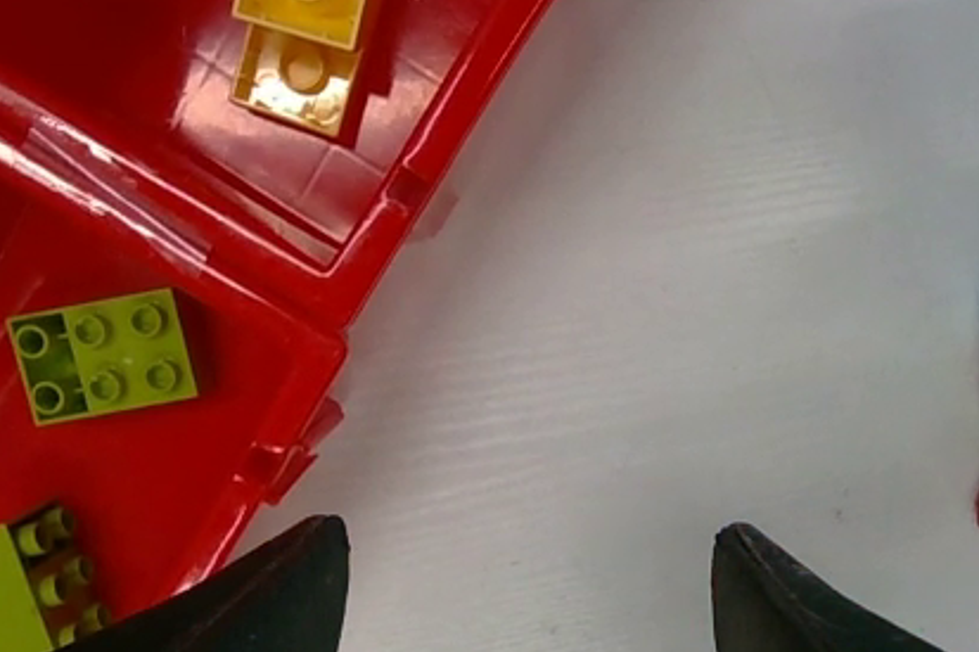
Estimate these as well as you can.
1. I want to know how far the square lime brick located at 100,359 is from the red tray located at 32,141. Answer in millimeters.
77
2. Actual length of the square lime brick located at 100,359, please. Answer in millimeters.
49
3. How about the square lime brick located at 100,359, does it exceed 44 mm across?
no
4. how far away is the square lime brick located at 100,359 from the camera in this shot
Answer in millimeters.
259
